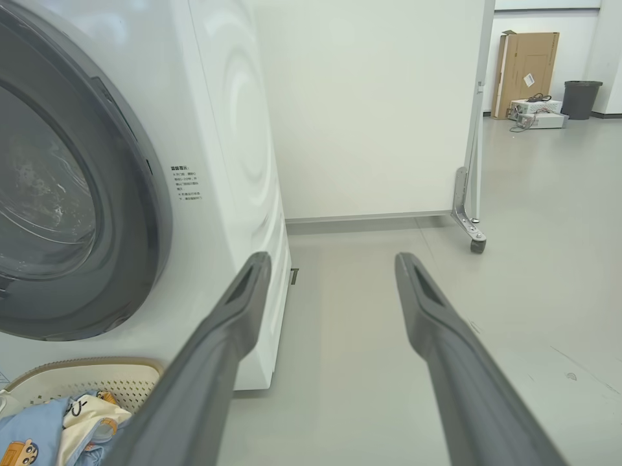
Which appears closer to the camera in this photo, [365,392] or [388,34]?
[365,392]

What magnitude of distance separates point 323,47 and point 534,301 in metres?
0.860

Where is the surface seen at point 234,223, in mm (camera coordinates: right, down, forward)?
(-110, -14, 463)

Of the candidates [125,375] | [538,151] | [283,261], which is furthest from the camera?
[538,151]

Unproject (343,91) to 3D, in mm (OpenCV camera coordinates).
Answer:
(89, -401, 934)

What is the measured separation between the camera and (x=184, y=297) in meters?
0.484

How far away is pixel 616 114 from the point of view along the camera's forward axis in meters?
2.434

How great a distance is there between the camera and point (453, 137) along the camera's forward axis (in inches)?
38.84

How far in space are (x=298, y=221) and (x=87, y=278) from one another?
73.8cm

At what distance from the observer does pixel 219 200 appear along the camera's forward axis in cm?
41.8

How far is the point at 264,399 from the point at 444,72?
0.946 metres

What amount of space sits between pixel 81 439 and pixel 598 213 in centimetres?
162.9

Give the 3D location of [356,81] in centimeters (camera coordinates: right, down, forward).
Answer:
(12.6, -42.2, 92.1)

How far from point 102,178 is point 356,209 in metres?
0.822

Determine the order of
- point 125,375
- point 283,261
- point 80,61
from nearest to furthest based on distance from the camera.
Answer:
point 80,61, point 125,375, point 283,261

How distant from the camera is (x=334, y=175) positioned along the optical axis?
104.5 cm

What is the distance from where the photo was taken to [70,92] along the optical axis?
12.56 inches

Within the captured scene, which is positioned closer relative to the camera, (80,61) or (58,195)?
(80,61)

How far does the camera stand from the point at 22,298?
0.464 m

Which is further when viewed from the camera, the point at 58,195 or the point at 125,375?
the point at 125,375

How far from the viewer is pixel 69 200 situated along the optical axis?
46.2 cm

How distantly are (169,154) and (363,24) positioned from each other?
71.6 centimetres

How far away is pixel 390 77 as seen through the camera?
3.000 feet
